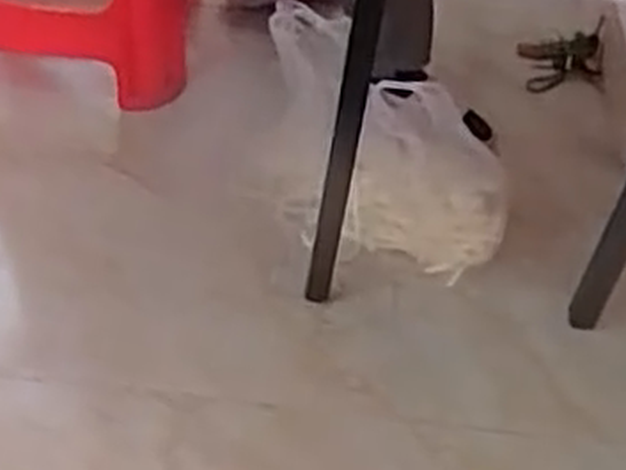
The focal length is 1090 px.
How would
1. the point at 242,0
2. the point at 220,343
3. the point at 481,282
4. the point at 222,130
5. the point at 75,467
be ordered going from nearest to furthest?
1. the point at 75,467
2. the point at 220,343
3. the point at 481,282
4. the point at 222,130
5. the point at 242,0

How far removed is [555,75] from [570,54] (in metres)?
0.06

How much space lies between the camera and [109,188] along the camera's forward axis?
150.2cm

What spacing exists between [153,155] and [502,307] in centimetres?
53.7

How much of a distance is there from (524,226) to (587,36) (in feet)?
1.44

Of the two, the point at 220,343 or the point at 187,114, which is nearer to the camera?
the point at 220,343

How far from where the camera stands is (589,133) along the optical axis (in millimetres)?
1683

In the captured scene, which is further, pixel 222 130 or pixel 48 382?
pixel 222 130

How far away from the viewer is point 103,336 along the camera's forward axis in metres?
1.32

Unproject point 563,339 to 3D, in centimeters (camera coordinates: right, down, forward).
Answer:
(31.3, 13.1, 140.2)

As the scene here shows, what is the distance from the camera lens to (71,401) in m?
1.24

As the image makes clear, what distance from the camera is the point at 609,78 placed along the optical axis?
184.8 cm

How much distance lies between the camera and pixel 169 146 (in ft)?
5.21

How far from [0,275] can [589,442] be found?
744 mm

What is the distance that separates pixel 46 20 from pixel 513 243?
0.75 meters

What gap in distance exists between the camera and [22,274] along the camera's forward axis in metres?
1.36

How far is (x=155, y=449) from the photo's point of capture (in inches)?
47.57

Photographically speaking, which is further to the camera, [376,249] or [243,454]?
[376,249]

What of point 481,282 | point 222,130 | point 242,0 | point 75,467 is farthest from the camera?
point 242,0

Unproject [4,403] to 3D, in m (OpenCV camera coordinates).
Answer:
(-0.357, 0.195, 1.242)

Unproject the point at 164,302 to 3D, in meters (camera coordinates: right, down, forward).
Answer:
(-0.188, 0.085, 1.366)

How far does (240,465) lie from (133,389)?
5.96 inches

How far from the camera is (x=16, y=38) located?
154.6cm
